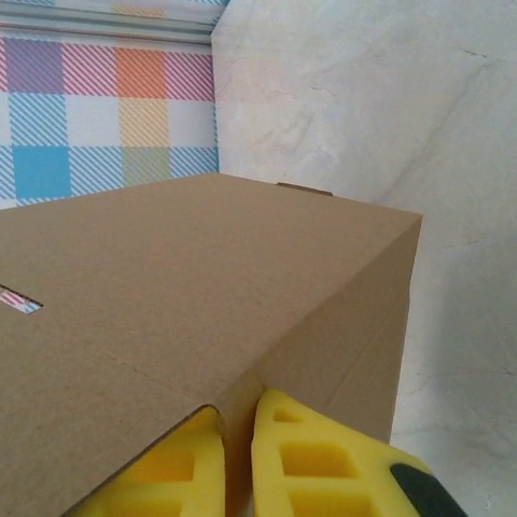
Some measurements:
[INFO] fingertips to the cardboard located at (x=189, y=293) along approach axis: 1.2 in
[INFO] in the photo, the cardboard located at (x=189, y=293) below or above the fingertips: above
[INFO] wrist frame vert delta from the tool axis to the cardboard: 0.6 in up
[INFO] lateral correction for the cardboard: 0.5 in left
